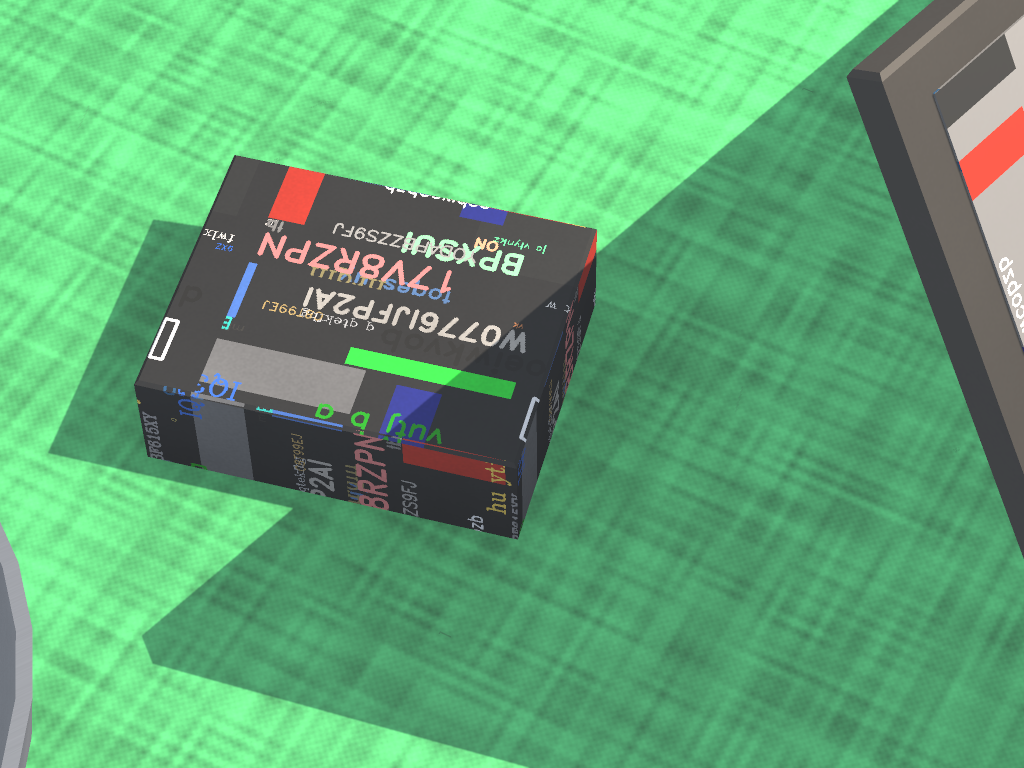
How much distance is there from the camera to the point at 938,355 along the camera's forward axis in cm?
65.5

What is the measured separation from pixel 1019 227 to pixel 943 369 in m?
0.158

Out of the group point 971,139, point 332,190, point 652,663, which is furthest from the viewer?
point 332,190

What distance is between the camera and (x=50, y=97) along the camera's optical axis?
70.3cm

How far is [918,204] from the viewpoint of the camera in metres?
0.484

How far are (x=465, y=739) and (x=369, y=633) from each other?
0.032 meters

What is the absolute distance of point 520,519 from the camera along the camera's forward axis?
62.4cm

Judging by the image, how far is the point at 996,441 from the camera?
0.510 meters

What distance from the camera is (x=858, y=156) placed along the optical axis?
0.690m

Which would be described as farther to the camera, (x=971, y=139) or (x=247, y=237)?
(x=247, y=237)

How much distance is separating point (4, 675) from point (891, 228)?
0.237 m

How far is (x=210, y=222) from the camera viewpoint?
0.644 metres

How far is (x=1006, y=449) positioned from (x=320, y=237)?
0.615ft

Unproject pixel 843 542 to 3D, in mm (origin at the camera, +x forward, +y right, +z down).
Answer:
(626, 70, 33)

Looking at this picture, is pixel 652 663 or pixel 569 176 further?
pixel 569 176

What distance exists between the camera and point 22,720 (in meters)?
0.525

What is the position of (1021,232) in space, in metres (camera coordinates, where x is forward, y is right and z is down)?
(0.497, 0.085, -0.025)
